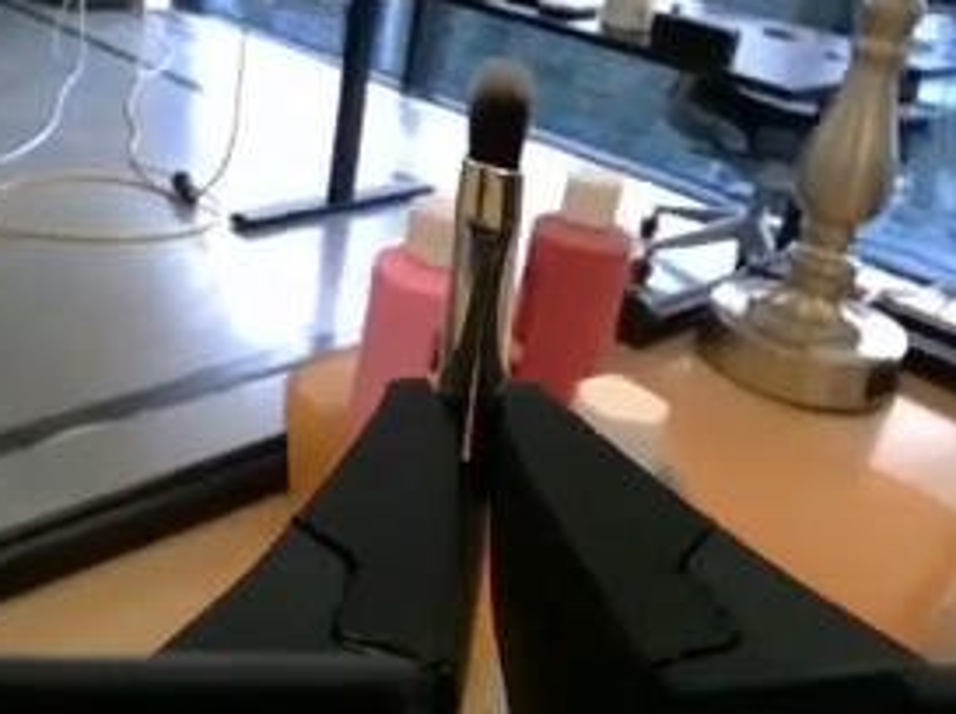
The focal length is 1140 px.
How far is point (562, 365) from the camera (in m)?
0.55
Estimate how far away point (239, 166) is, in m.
3.57
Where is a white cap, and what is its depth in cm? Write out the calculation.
Location: (642, 414)
Opposite edges: (585, 379), (659, 438)
Size in the image = sqrt((659 - 585)**2 + (438 - 379)**2) = 95 px
Physical size ~ 2.7 cm
Depth = focal length * physical size / size in the image = 1140 * 2.7 / 95 = 32.4 cm
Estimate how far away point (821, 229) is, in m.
0.71
